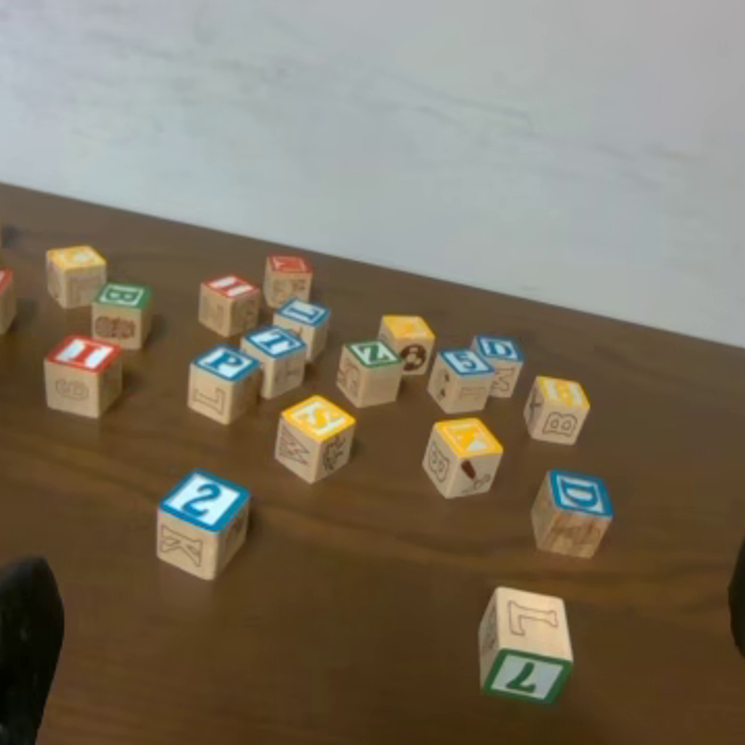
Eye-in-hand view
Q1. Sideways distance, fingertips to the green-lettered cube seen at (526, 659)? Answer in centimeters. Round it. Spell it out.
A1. five centimetres right

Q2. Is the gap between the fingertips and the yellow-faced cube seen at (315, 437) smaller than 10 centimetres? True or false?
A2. false

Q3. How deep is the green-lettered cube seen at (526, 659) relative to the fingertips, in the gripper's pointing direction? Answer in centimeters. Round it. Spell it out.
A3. twelve centimetres

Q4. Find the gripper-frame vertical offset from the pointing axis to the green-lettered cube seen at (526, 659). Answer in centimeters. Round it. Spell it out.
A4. fourteen centimetres down

